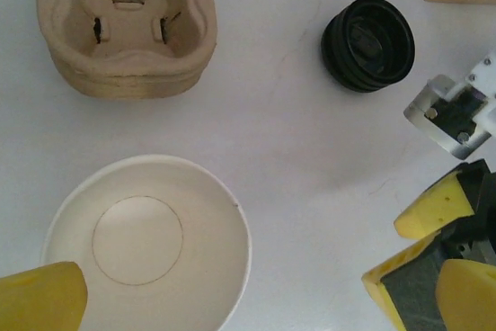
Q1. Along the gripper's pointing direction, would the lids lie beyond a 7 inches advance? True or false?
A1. true

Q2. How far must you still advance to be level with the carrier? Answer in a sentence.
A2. Counting only the direction the gripper points, the carrier is ahead of the jaw tips by 8.1 inches.

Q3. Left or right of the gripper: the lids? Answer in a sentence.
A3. Measured against the claw, the lids lies right.

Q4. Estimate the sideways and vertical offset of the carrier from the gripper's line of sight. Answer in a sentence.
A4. To center the carrier on the tool axis, the gripper moves 3.9 inches to the left and 1.9 inches up.

